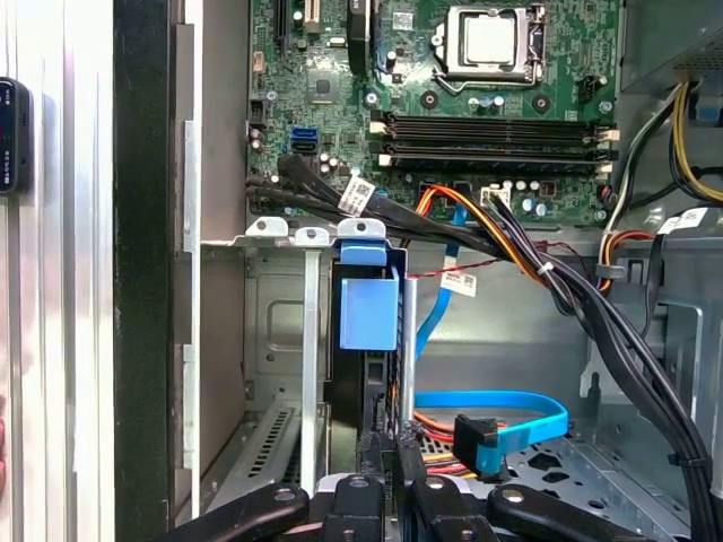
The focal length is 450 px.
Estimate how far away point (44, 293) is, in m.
0.322
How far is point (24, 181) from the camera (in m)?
0.309
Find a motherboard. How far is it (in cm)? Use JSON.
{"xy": [404, 95], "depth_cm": 29.6}
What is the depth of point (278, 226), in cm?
16.0
